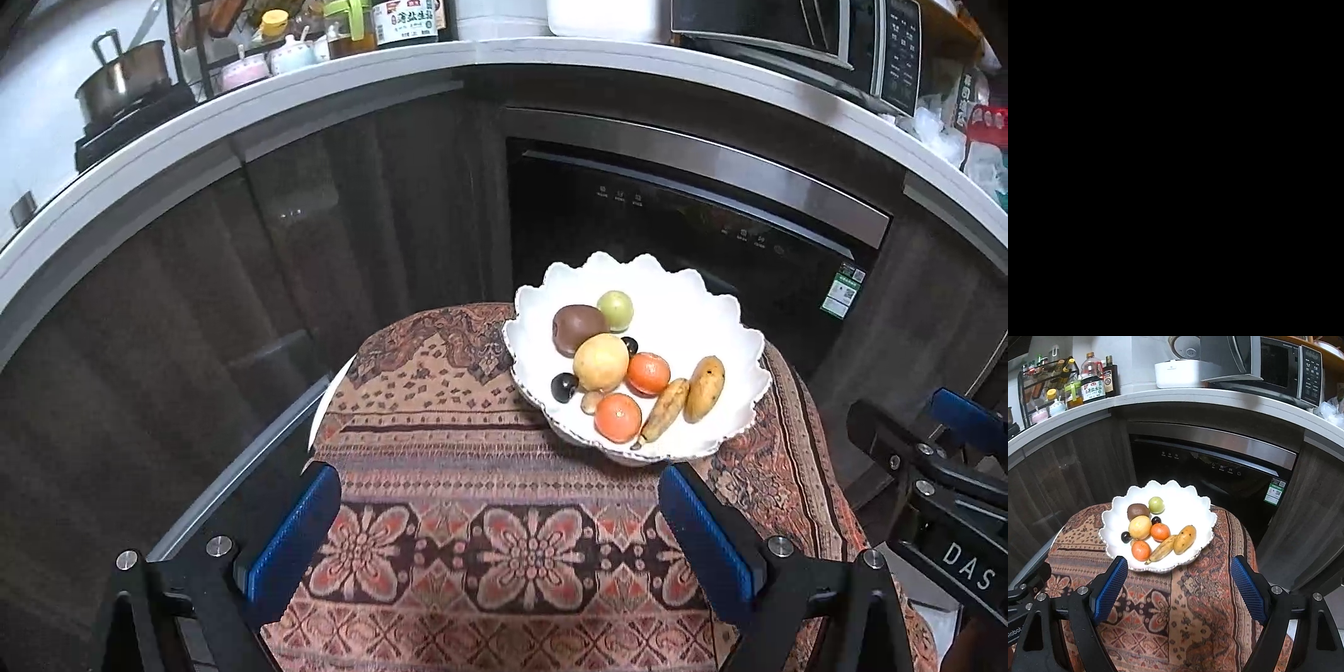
**Question:** nearer the camera? the kiwi at pixel 1137,510 or the dark dishwasher at pixel 1210,465
**Answer:** the kiwi

**Question:** The yellow fruit at pixel 1140,527 closer than 0.2 metres to the lens?
**Answer:** no

**Question:** I'd like the distance from the camera to the small banana at pixel 1162,548. (in meters)
**Answer:** 0.342 metres

**Question:** Depth of the mango at pixel 1185,539 from the viewer? (in meters)
**Answer:** 0.341 metres

**Question:** What's the 3D distance the white scalloped bowl at pixel 1192,501 to the kiwi at pixel 1137,510? (in meters)
**Answer:** 0.153 metres

**Question:** Could you estimate how far the patterned cloth at pixel 1171,607 is from the camera? (in meters)
**Answer:** 0.269 metres

**Question:** please estimate depth for the white scalloped bowl at pixel 1192,501
(in meters)
**Answer:** 0.445 metres

